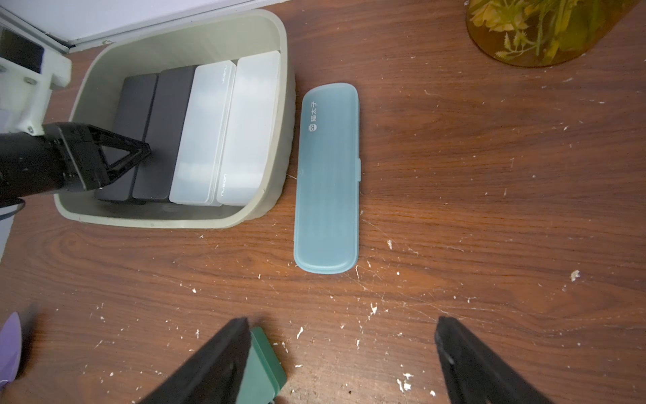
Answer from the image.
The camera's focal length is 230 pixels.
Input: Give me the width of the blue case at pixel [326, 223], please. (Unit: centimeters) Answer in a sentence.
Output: In reality, the blue case at pixel [326, 223] is 7.4 cm wide.
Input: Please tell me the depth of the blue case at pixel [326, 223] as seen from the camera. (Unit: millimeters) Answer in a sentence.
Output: The blue case at pixel [326, 223] is at a depth of 254 mm.
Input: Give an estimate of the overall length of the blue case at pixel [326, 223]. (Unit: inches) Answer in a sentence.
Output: The real-world length of the blue case at pixel [326, 223] comes to approximately 8.5 in.
